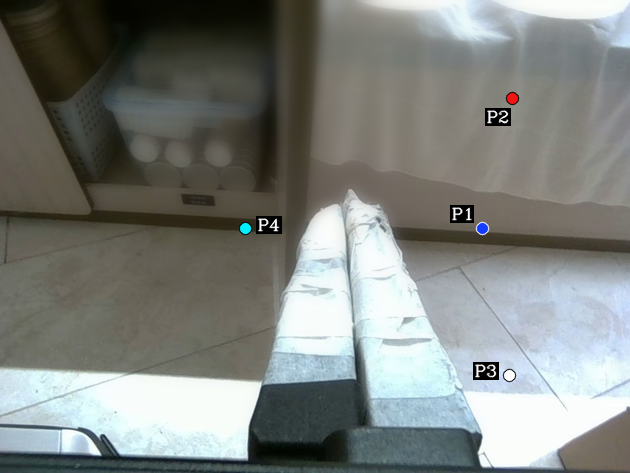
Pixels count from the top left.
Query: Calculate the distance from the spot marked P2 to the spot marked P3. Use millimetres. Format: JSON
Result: {"answer_mm": 493}
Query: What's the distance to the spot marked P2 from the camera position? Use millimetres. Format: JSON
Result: {"answer_mm": 685}
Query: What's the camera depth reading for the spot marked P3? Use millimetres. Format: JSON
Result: {"answer_mm": 783}
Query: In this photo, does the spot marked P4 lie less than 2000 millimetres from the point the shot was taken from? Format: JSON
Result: {"answer": true}
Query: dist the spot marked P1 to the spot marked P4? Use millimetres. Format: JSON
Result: {"answer_mm": 534}
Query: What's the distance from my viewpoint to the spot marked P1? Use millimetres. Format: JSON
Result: {"answer_mm": 940}
